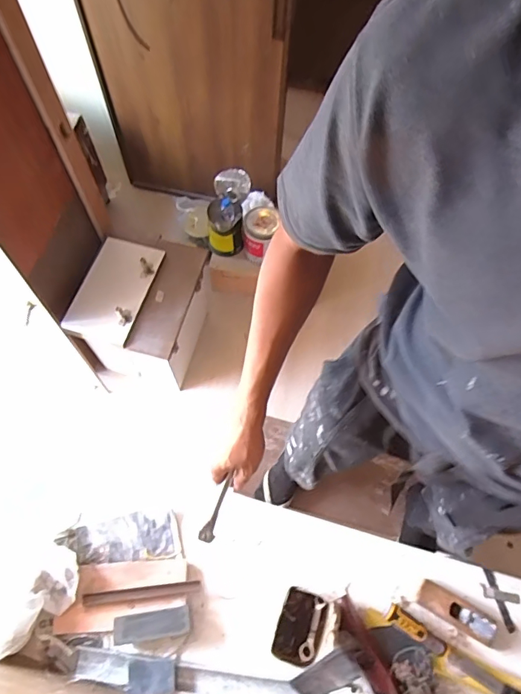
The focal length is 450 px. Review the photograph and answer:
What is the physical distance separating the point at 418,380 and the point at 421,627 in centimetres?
69.0

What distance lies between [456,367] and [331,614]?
69.4 cm

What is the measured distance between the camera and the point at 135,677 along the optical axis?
89.1 centimetres

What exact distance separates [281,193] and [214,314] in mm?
1514

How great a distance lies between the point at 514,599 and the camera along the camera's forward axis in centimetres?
96.5

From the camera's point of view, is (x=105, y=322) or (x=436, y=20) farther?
(x=105, y=322)

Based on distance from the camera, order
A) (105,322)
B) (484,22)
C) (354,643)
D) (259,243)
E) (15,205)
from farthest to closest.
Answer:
(259,243) → (105,322) → (15,205) → (354,643) → (484,22)

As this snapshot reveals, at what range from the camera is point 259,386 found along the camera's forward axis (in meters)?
0.562

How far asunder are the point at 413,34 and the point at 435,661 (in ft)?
3.459

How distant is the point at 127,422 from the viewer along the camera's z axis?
184.9 centimetres

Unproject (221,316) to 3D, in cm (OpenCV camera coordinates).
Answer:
(-17.2, -13.7, 194.9)

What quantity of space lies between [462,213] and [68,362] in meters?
1.546

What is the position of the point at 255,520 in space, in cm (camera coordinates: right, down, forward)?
(-1.2, 37.8, 102.2)

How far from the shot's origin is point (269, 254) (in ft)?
1.667

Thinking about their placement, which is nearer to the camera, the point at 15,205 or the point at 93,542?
the point at 93,542

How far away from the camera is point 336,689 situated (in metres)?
0.853

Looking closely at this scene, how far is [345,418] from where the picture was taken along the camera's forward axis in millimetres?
648

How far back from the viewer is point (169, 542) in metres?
1.002

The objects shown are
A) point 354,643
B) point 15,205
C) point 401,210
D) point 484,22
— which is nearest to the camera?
point 484,22

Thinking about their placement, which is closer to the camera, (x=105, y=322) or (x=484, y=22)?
(x=484, y=22)

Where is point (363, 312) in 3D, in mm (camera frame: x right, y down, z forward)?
(437, -154, 1932)

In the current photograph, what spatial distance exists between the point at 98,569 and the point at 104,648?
5.42 inches

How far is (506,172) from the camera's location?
0.724ft
